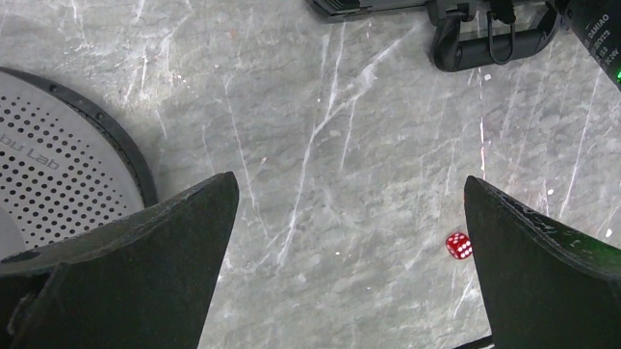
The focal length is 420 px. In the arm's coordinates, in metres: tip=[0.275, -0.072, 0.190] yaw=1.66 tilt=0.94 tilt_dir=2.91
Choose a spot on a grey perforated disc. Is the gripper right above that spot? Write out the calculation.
Grey perforated disc: at (47, 186)
Going straight down, the gripper lands at: (263, 154)
Error right in the image ~ -0.118 m
Error up in the image ~ -0.010 m
Image right, in the arm's axes = (cos(yaw), sin(yaw)) = (cos(1.66), sin(1.66)) = (-0.089, 0.996)
Image up, in the arm's axes = (-sin(yaw), cos(yaw)) = (-0.996, -0.089)
Move = error right * image right + error up * image up = -0.118 * (-0.089, 0.996) + (-0.010) * (-0.996, -0.089) = (0.020, -0.117) m
Goal = tip + move = (0.275, -0.072) + (0.020, -0.117) = (0.295, -0.189) m
Length of the move = sqrt(0.020**2 + (-0.117)**2) = 0.119 m
Lined up (within 0.02 m)? 0.119 >= 0.02, so no
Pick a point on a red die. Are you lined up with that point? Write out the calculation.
Red die: at (458, 244)
Going straight down, the gripper lands at: (263, 154)
Error right in the image ~ 0.178 m
Error up in the image ~ -0.085 m
Image right, in the arm's axes = (cos(yaw), sin(yaw)) = (cos(1.66), sin(1.66)) = (-0.089, 0.996)
Image up, in the arm's axes = (-sin(yaw), cos(yaw)) = (-0.996, -0.089)
Move = error right * image right + error up * image up = 0.178 * (-0.089, 0.996) + (-0.085) * (-0.996, -0.089) = (0.069, 0.185) m
Goal = tip + move = (0.275, -0.072) + (0.069, 0.185) = (0.344, 0.113) m
Length of the move = sqrt(0.069**2 + 0.185**2) = 0.197 m
Lined up (within 0.02 m)? 0.197 >= 0.02, so no
